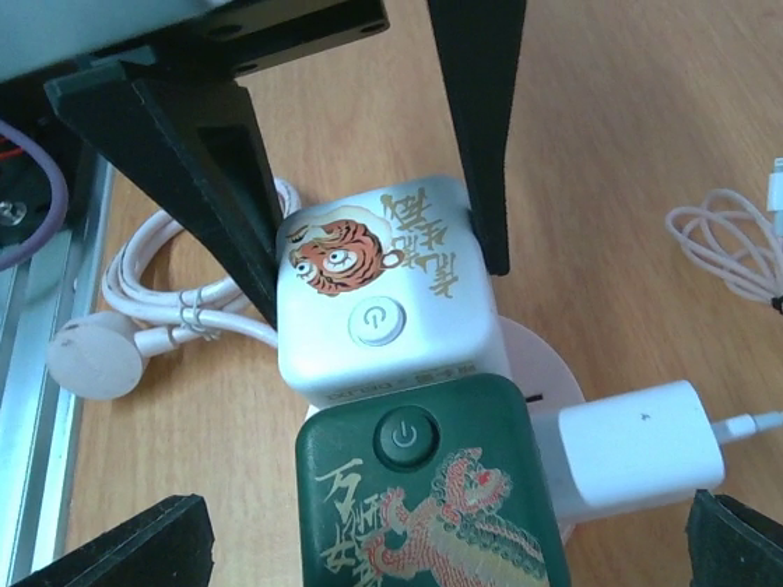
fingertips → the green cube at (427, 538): 2.1 cm
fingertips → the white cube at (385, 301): 6.0 cm
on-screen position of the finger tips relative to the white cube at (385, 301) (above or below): below
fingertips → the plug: 6.0 cm
